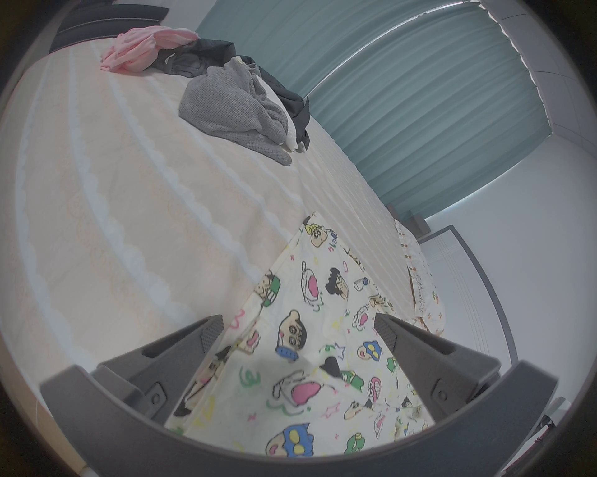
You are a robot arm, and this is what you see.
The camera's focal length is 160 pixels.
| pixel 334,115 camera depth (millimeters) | 1136 |
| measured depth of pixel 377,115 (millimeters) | 1033 |
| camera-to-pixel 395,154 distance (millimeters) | 1188 |
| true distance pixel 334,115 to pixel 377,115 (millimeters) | 365 |
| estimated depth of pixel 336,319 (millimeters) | 203 |
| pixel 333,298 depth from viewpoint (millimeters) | 222 |
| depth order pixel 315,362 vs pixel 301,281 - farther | pixel 301,281 |
